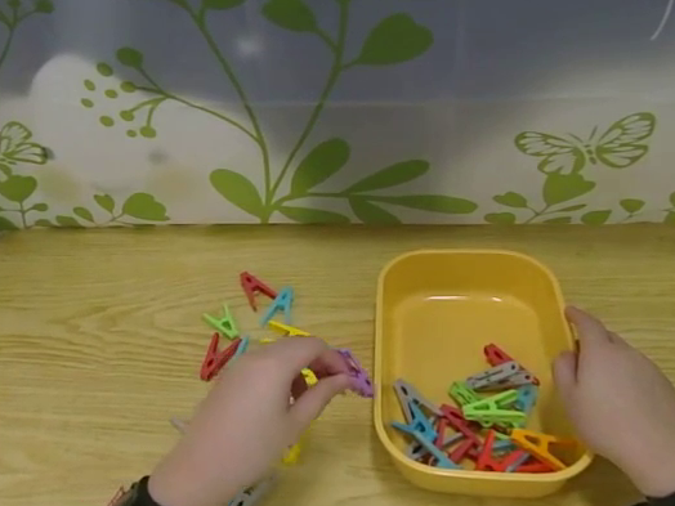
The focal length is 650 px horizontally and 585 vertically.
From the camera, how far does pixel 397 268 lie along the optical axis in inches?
25.34

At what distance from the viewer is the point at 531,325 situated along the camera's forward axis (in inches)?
25.26

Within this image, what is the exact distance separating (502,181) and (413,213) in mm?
104

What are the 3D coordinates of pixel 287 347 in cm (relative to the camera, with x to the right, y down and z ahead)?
(-3.4, 6.9, 44.5)

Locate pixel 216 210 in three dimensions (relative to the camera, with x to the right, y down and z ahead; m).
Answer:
(-0.137, -0.054, 0.730)

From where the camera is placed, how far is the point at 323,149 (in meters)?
0.626

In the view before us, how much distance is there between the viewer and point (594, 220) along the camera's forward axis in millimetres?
729

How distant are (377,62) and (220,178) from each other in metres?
0.230

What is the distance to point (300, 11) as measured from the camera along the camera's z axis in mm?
507

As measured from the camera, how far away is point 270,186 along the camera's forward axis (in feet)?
2.229

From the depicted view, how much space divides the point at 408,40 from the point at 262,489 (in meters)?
0.422

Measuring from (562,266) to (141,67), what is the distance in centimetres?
48.9

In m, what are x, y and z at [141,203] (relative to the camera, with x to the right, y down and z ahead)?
(-0.228, -0.063, 0.736)

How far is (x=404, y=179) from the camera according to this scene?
2.158ft

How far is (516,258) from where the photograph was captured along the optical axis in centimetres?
63.3

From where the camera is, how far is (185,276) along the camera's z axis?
738 millimetres
